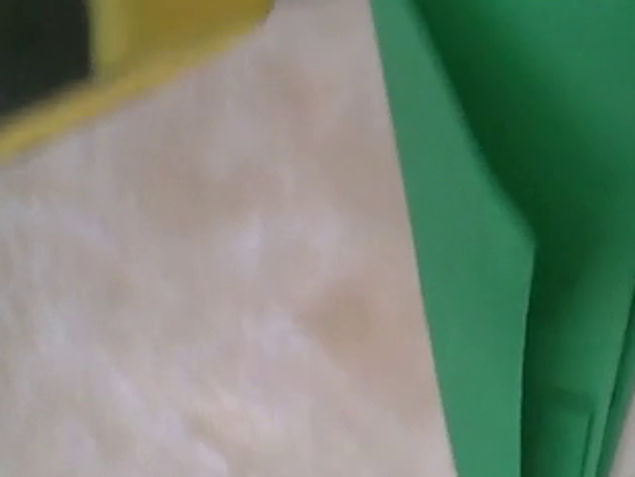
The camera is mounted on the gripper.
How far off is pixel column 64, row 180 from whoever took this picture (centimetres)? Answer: 29.0 centimetres.
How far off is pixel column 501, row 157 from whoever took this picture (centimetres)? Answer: 18.1 centimetres.
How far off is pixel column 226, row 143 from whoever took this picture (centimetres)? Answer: 23.9 centimetres.
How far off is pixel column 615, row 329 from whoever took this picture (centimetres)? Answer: 16.5 centimetres.
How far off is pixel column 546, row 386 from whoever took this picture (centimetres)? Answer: 17.4 centimetres.
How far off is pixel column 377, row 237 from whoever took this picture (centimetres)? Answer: 20.5 centimetres.
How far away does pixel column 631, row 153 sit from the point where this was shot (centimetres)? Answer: 16.3 centimetres.
